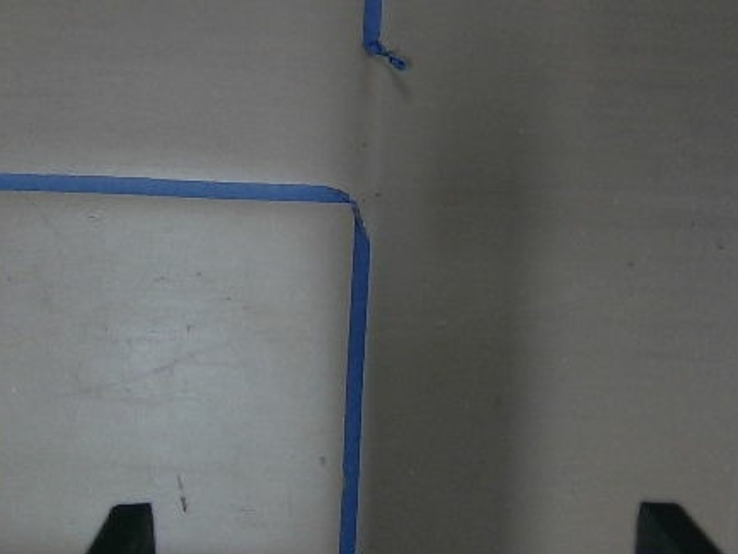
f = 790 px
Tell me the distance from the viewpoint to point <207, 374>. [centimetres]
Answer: about 47.8 cm
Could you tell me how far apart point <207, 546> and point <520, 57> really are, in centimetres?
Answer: about 35.1 cm
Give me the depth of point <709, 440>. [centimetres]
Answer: about 49.6 cm
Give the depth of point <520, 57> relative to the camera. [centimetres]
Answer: about 45.2 cm
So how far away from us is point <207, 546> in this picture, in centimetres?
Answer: about 49.6 cm
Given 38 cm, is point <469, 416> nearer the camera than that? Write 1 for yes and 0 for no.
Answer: 0
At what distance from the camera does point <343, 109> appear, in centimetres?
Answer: about 45.3 cm
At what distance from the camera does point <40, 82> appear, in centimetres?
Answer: about 44.4 cm
